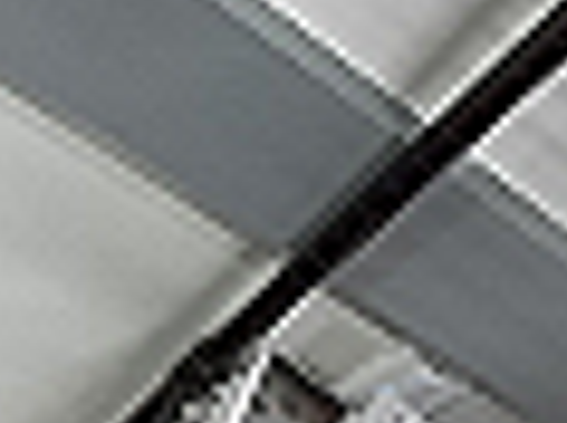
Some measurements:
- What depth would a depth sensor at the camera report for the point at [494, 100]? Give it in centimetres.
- 45.4 cm
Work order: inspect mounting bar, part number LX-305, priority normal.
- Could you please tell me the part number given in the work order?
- LX-305
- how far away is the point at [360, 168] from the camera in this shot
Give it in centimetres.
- 53.2 cm
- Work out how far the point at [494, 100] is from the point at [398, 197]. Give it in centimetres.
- 7.9 cm
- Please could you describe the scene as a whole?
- A dark, narrow bar runs diagonally from the lower left to the upper right, crossing a wide blue-grey band that slopes the other way. Paler grey and off-white surfaces lie on either side of the band. Near the bottom there is a jumble of dark and light shapes that is too unclear to identify.
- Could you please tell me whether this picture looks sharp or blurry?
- It looks blurry and heavily pixelated, with very little fine detail.
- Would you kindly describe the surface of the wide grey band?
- Mostly plain and smooth-looking
